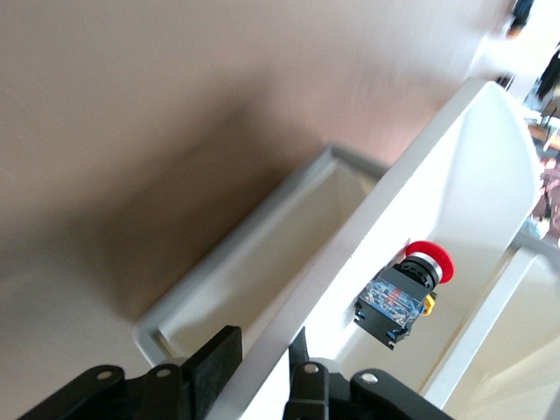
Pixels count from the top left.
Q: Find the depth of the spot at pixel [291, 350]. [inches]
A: Approximately 5.3 inches
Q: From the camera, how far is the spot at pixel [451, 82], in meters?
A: Approximately 0.606 meters
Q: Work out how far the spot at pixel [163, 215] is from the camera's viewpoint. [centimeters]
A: Approximately 27.3 centimeters
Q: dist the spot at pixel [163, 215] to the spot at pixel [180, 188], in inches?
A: Approximately 1.0 inches
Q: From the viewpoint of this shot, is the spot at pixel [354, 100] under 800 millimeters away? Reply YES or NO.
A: YES
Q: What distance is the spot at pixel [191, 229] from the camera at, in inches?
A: Approximately 12.0 inches
